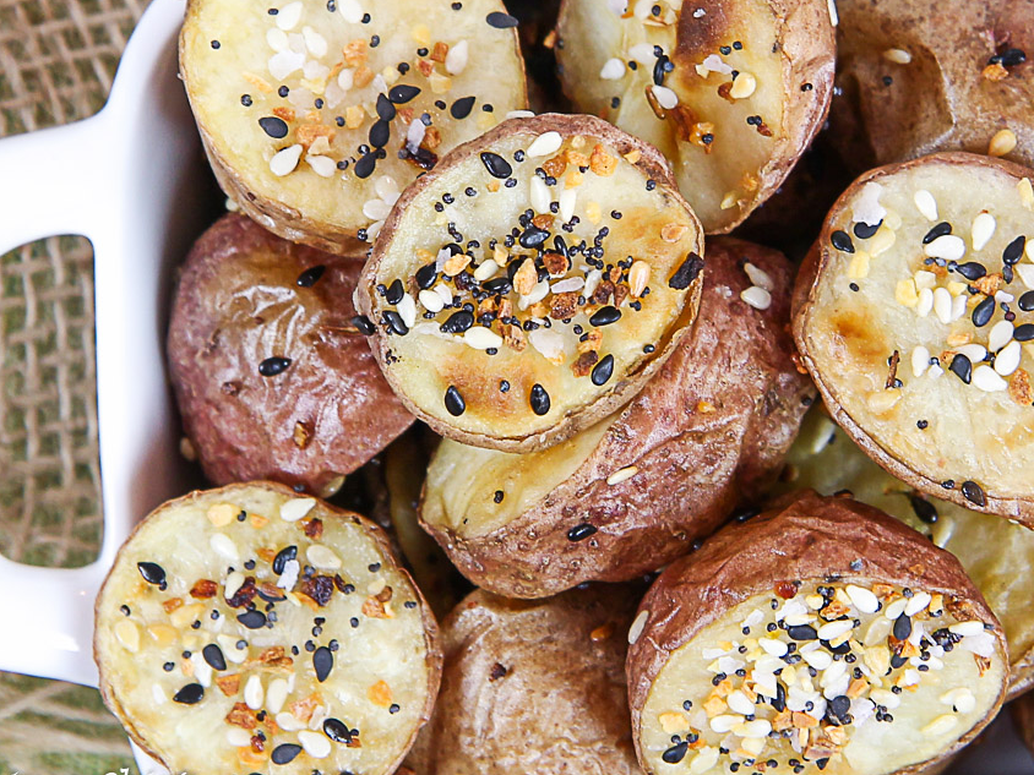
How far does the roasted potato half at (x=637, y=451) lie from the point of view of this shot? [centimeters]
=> I'd estimate 17 centimeters.
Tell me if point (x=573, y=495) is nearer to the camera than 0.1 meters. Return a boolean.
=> false
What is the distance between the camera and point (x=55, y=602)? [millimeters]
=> I'd say 183 millimeters.
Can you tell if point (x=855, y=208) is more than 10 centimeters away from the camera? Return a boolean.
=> true
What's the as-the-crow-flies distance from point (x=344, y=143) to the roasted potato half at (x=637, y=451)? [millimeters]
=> Around 45 millimeters.
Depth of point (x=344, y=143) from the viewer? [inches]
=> Its depth is about 7 inches.
